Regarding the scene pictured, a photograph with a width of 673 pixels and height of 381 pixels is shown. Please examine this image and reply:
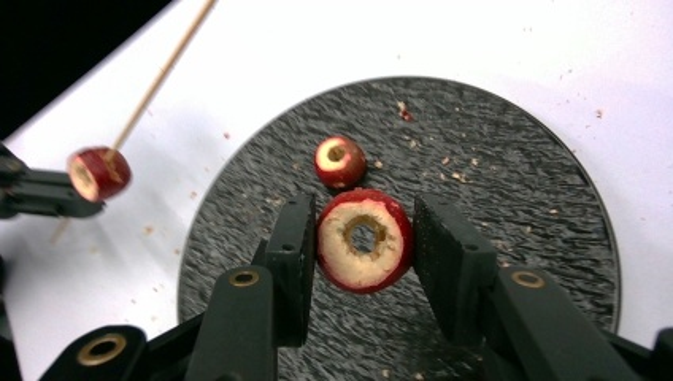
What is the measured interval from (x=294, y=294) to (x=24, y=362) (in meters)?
0.271

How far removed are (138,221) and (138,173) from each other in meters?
0.050

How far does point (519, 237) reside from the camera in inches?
6.05

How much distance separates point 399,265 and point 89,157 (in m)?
0.178

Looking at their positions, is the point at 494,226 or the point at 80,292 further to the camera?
the point at 80,292

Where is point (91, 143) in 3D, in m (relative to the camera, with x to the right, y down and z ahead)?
(-0.240, -0.045, 0.336)

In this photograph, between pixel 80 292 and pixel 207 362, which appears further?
pixel 80 292

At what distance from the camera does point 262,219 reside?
20.8cm

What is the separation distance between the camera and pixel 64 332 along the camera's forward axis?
0.232 metres

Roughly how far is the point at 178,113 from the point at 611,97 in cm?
31.9

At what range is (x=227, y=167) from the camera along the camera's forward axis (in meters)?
0.223

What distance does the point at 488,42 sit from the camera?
23.2 cm

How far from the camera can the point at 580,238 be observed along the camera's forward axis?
0.460 feet

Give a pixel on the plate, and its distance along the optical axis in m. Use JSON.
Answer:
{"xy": [494, 181], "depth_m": 0.170}

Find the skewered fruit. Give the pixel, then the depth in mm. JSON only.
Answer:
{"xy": [94, 173], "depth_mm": 183}

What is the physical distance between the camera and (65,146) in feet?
1.144

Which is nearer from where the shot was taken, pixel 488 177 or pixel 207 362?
pixel 207 362

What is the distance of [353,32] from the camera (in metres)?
0.284

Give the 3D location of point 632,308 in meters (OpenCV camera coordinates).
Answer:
(0.122, 0.049, 0.141)
